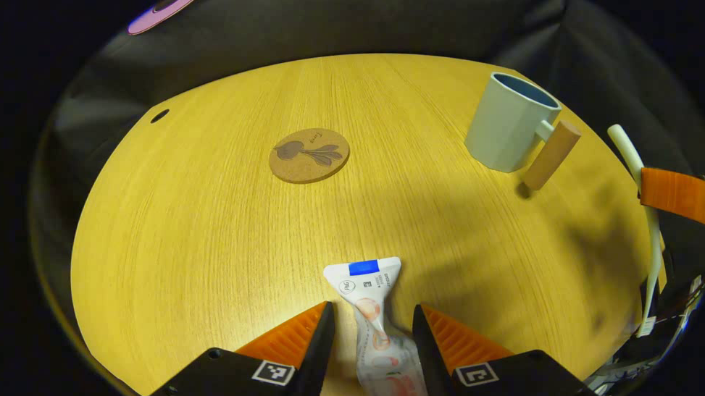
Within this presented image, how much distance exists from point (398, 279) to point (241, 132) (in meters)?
0.27

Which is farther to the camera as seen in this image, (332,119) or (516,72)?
(516,72)

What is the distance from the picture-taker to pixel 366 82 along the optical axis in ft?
1.14

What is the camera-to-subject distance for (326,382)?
0.10 m

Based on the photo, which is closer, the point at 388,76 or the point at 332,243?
the point at 332,243

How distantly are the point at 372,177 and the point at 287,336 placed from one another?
6.35 inches

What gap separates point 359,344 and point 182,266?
0.540ft

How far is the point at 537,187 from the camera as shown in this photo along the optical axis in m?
0.15

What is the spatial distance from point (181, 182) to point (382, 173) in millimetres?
230

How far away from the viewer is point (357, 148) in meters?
0.24

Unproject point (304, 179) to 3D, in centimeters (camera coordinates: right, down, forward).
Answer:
(-4.3, -1.9, 20.7)

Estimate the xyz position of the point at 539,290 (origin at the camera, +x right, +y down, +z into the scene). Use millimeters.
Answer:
(149, 82, 127)

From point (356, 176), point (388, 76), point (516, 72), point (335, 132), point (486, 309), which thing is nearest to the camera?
point (486, 309)

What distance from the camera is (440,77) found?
0.37 m

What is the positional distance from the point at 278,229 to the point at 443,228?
0.433 feet

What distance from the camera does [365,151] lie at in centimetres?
23.2

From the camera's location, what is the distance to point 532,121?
5.49 inches

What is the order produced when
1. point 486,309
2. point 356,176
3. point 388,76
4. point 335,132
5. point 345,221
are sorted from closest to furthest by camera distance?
point 486,309
point 345,221
point 356,176
point 335,132
point 388,76

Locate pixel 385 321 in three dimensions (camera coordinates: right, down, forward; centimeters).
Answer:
(1.8, 8.3, 11.8)

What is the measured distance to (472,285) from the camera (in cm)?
13.9

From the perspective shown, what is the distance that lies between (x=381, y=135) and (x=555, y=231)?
218 millimetres

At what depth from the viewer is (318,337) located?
0.310 ft

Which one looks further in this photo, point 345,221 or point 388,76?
point 388,76
